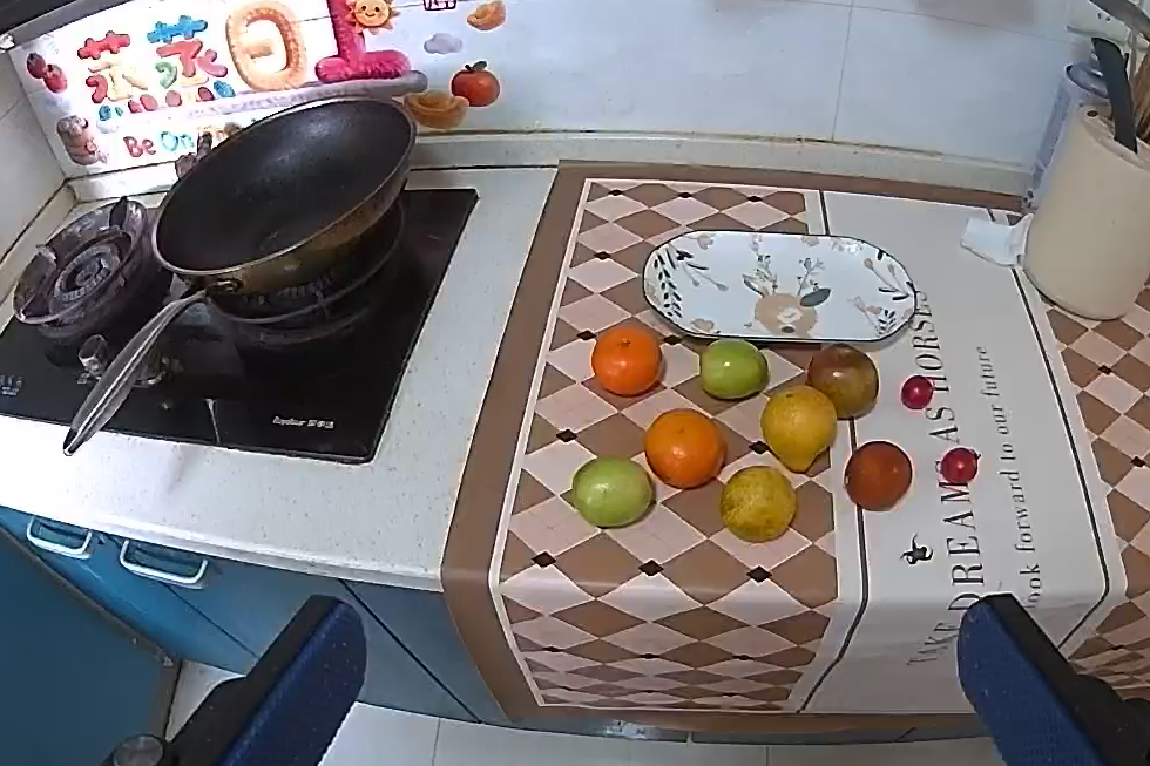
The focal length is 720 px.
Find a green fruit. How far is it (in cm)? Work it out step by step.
Location: (611, 494)
Opposite edges: (569, 492), (653, 492)
Apparent size = 653 - 569 = 84 px
Physical size ≈ 6.4 cm
Distance from the camera = focal length × physical size / apparent size = 720 × 6.4 / 84 = 54.9 cm
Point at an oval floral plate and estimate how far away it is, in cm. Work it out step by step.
Location: (769, 287)
Opposite edges: (643, 282), (915, 294)
Apparent size = √((915 - 643)² + (294 - 282)²) = 272 px
Physical size ≈ 27.9 cm
Distance from the camera = focal length × physical size / apparent size = 720 × 27.9 / 272 = 73.9 cm
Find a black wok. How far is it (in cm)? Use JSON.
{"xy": [279, 197], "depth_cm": 74.2}
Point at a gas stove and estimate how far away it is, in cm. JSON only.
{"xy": [292, 378], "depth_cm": 65.5}
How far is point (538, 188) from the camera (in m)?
0.85
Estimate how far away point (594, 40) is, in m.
0.76
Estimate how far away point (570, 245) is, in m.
0.78
